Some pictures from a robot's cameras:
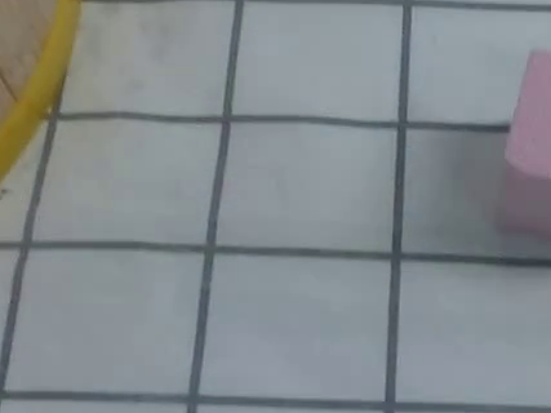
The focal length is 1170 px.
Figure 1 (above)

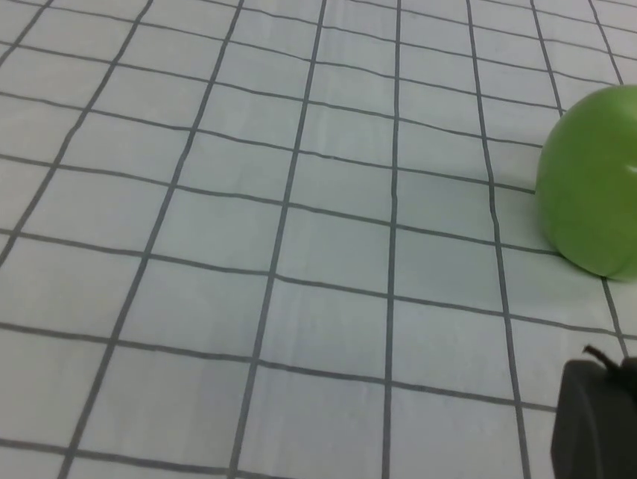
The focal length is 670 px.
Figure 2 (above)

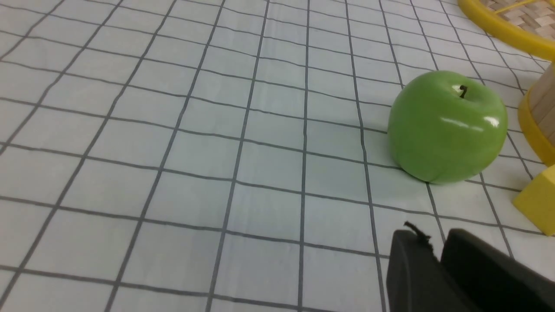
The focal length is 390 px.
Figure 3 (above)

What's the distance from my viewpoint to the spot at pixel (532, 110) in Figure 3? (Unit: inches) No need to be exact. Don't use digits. fifteen inches
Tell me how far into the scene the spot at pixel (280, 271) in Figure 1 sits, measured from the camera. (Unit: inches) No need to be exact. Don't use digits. twelve inches
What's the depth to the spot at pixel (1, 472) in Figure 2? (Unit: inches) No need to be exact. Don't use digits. eight inches
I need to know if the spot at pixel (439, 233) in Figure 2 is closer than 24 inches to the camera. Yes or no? yes
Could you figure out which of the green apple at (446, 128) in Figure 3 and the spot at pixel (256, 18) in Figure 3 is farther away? the spot at pixel (256, 18) in Figure 3
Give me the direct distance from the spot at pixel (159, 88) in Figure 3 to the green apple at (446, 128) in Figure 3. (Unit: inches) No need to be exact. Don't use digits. nine inches
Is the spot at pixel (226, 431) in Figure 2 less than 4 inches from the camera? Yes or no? no
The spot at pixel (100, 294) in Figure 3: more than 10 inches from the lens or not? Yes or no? no
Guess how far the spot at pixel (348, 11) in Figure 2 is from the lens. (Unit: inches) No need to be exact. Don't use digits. seventeen inches
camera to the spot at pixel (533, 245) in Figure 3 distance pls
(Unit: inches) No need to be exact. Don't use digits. eleven inches
